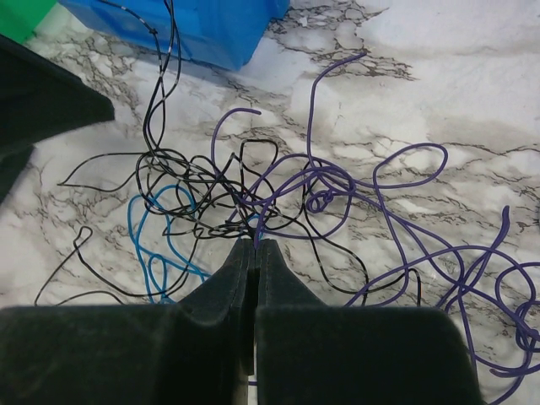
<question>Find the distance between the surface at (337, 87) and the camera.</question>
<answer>I'd estimate 8.7 inches.</answer>
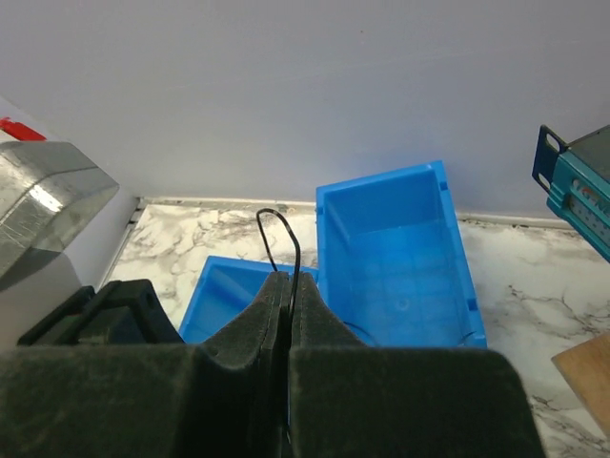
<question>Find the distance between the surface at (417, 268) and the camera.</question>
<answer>I'd estimate 19.1 inches.</answer>
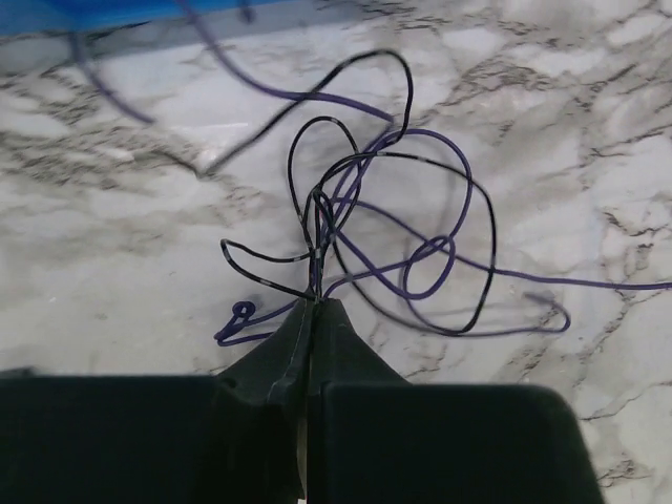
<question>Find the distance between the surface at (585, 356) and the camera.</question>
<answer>I'd estimate 7.4 inches.</answer>
